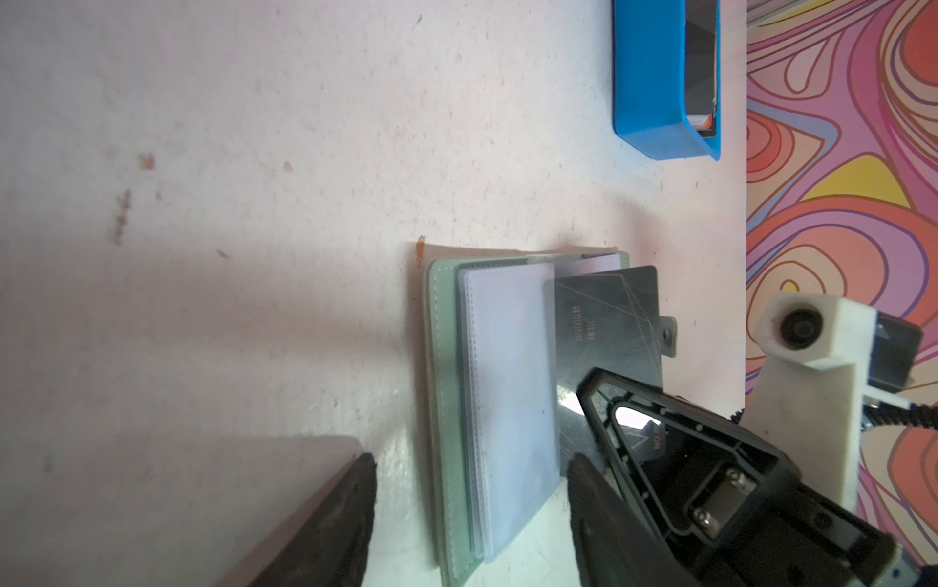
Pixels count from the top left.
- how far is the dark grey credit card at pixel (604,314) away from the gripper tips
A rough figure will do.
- 9 cm
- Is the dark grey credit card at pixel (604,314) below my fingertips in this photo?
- no
